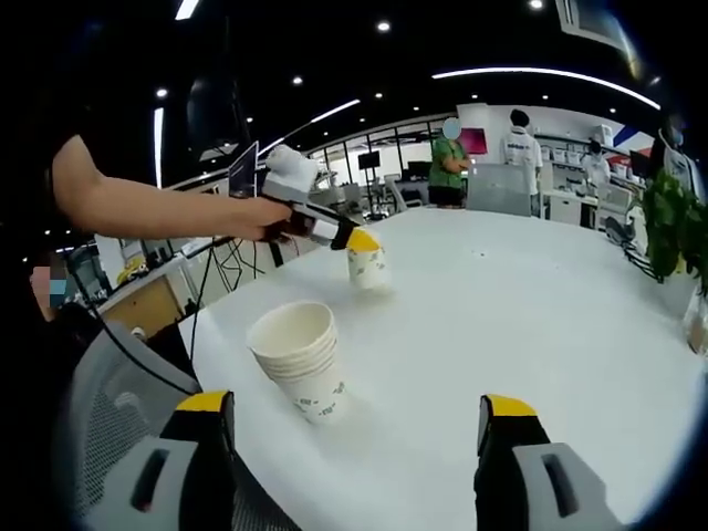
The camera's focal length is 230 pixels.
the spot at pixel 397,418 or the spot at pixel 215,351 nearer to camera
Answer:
the spot at pixel 397,418
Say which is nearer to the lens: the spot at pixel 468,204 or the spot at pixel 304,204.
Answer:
the spot at pixel 304,204
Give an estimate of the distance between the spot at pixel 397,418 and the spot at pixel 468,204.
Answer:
156.2 cm
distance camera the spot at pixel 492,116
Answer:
321.3 cm
